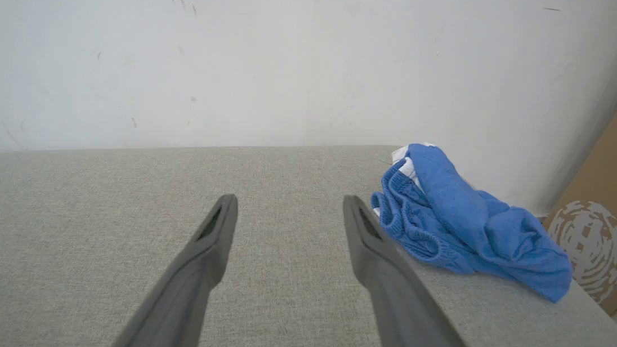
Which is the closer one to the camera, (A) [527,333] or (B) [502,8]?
(A) [527,333]

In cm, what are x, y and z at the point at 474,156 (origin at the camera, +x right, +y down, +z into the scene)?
(38.9, -4.1, 67.3)

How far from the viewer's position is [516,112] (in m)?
0.622

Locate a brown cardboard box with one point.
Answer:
(607, 230)

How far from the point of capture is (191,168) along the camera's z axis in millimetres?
367

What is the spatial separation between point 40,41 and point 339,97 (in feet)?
1.793

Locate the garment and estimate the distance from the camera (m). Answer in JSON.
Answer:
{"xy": [461, 224], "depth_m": 0.249}

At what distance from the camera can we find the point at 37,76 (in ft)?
1.506

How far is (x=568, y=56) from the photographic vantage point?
564 millimetres

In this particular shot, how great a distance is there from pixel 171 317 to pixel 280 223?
0.222 meters

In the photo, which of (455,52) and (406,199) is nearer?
(406,199)

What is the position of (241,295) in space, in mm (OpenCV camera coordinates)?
(-53, 95, 215)

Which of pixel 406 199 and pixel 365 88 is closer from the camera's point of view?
pixel 406 199

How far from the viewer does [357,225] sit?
0.089m

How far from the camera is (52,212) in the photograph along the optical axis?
0.267 m

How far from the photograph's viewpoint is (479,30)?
20.35 inches

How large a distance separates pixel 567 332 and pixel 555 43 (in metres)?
0.574

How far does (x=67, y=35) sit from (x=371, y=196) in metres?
0.563

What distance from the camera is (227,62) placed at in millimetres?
492
